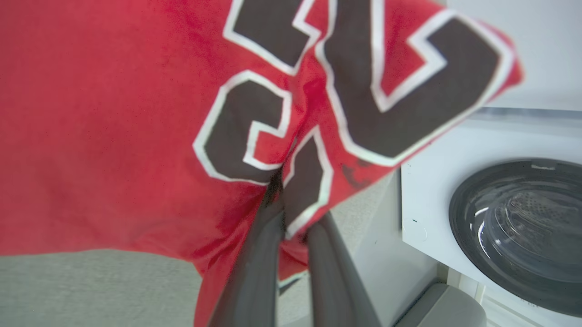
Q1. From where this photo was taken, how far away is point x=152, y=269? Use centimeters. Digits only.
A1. 14.2

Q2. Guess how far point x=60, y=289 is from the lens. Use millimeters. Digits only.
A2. 118

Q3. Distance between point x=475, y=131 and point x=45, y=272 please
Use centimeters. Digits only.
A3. 73.7

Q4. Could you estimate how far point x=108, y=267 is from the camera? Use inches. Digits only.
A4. 5.1

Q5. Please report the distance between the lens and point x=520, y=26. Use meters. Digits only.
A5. 0.446

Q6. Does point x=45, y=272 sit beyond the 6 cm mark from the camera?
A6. Yes

